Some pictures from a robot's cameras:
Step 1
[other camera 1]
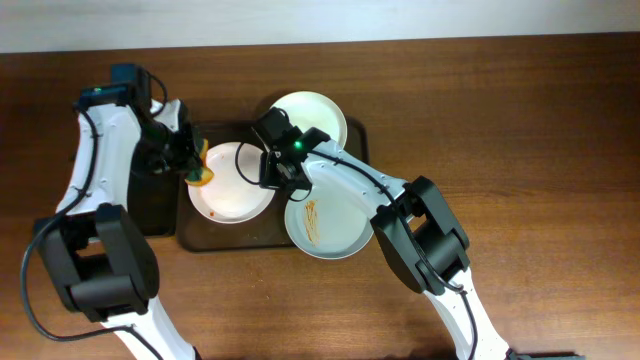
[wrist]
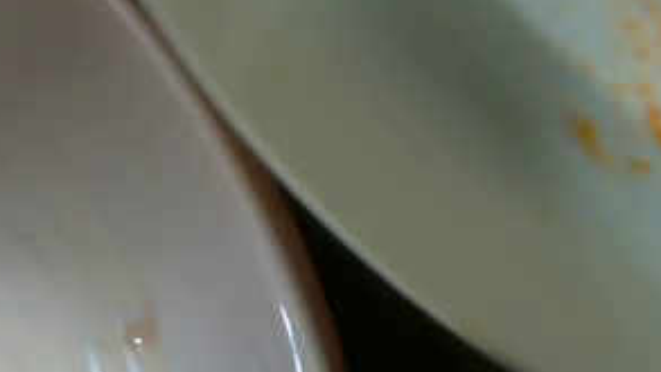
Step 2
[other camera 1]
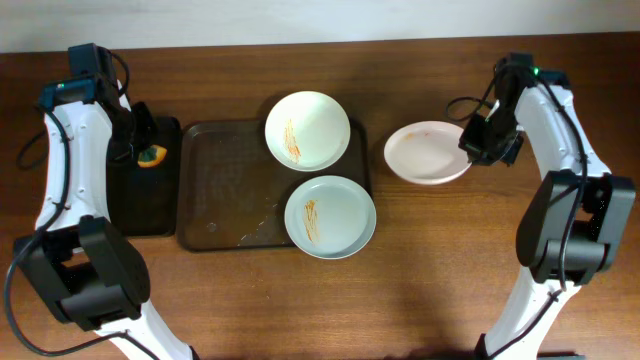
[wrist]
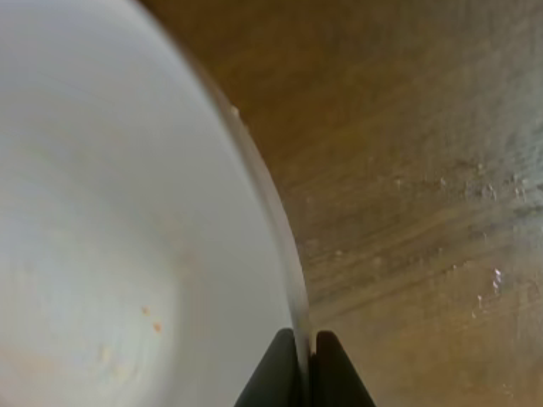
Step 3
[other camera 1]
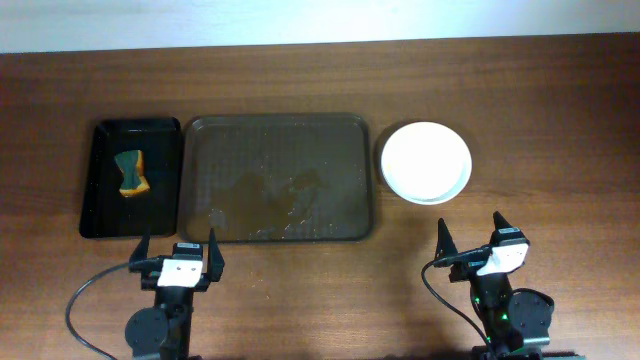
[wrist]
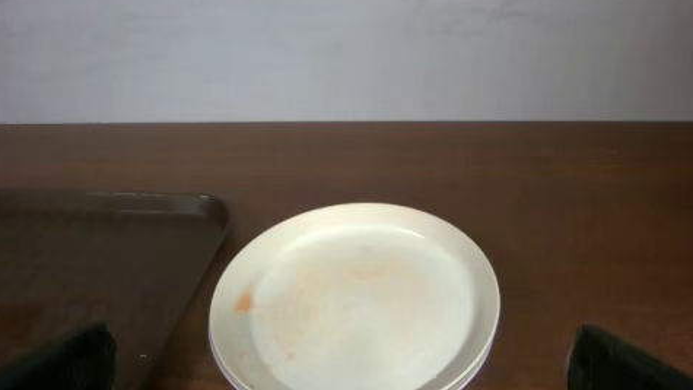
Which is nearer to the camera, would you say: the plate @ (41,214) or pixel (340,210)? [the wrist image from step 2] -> plate @ (41,214)
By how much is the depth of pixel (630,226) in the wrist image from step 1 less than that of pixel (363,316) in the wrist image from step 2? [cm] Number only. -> 10.8
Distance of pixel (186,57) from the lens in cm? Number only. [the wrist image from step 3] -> 60.2
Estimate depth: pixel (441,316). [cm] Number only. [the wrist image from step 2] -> 17.5
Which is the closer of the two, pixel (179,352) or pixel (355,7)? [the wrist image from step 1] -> pixel (355,7)
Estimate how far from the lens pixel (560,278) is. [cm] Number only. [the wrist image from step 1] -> 7.3
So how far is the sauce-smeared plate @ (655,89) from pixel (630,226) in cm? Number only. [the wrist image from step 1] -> 1.4
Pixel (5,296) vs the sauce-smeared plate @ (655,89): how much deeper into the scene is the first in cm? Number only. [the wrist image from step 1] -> 4.8
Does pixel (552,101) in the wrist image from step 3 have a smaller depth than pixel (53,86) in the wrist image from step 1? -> no
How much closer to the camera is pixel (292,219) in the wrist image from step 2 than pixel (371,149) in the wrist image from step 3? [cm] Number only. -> 38.9
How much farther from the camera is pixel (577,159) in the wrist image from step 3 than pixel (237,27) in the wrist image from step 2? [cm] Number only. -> 37.3
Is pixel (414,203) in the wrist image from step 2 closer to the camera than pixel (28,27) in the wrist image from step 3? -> yes
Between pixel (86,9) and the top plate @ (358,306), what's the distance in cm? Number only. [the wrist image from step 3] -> 52.3
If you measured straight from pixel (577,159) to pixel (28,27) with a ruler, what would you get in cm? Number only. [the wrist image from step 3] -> 69.7
